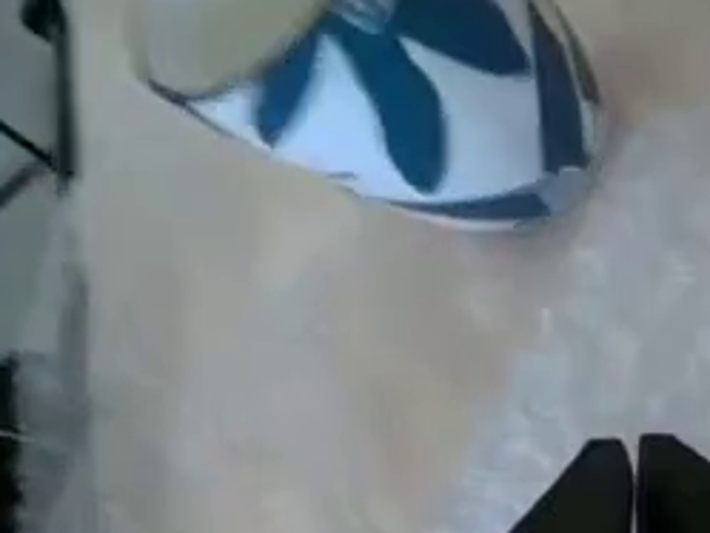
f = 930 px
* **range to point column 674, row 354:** 22.1cm
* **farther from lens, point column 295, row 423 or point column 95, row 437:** point column 95, row 437
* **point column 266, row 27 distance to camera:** 20.5cm
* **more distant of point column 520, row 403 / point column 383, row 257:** point column 383, row 257
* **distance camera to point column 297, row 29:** 19.7cm
